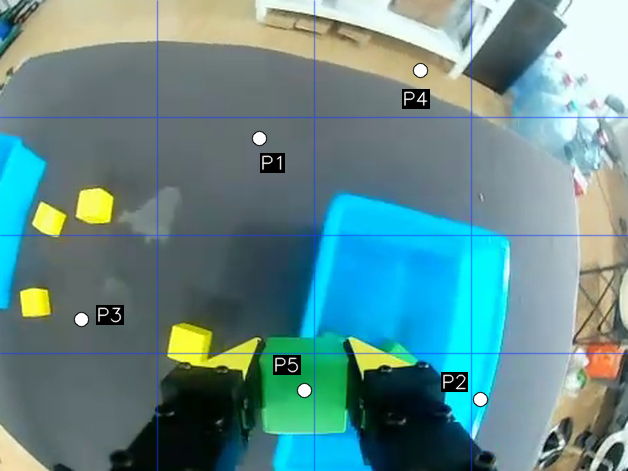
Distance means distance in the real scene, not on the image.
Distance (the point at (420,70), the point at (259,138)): 1.361 metres
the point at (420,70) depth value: 1.246 metres
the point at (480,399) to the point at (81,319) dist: 0.411 metres
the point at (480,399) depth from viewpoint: 0.187 metres
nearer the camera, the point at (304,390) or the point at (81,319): The point at (304,390)
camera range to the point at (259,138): 0.294 metres
